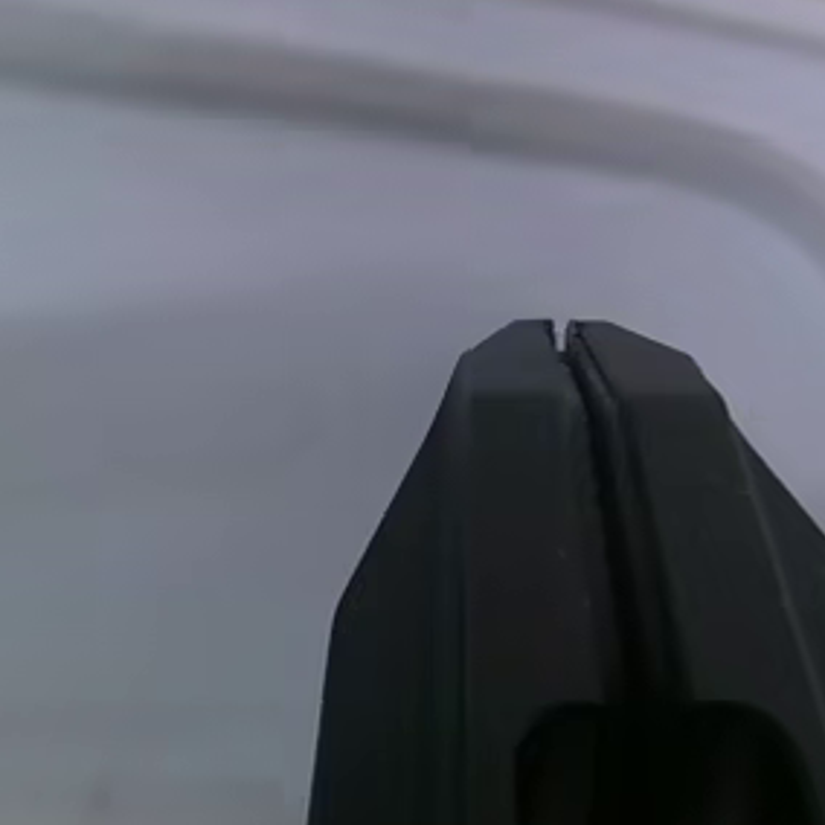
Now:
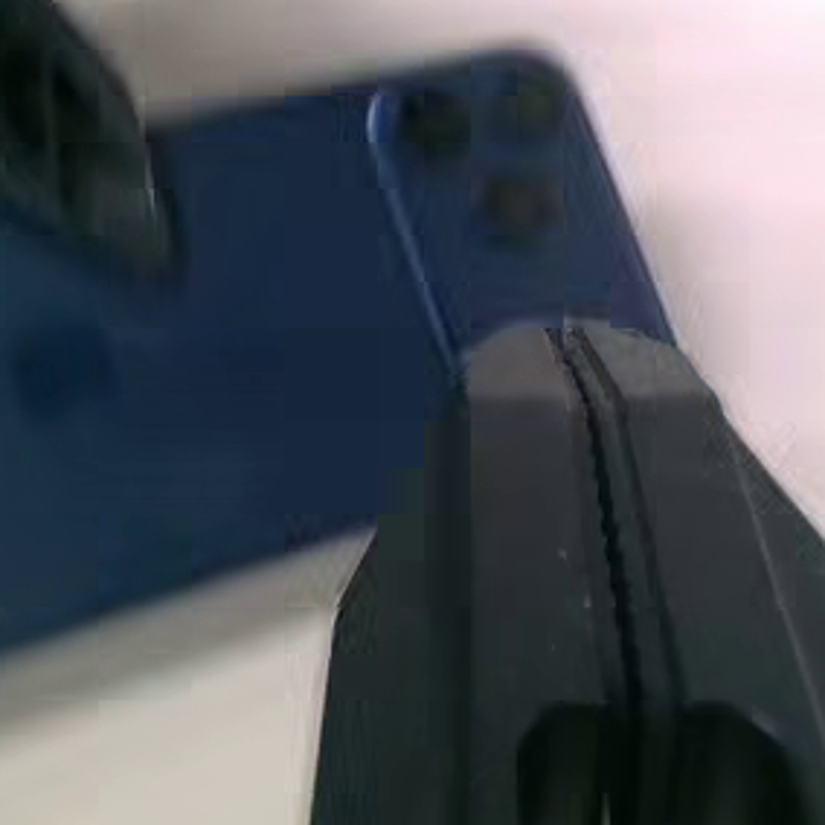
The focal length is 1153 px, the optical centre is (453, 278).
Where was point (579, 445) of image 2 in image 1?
on the gripper
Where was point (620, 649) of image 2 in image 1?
on the gripper
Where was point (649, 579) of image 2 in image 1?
on the gripper
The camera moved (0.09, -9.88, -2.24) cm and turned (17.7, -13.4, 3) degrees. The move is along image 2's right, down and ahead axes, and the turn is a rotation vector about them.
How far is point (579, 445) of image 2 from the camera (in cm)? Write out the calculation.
Match in image 1: it moves with the camera, so can't triangulate
Depth ≈ 7.3 cm
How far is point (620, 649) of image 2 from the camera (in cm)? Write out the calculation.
Match in image 1: it moves with the camera, so can't triangulate
Depth ≈ 6.2 cm
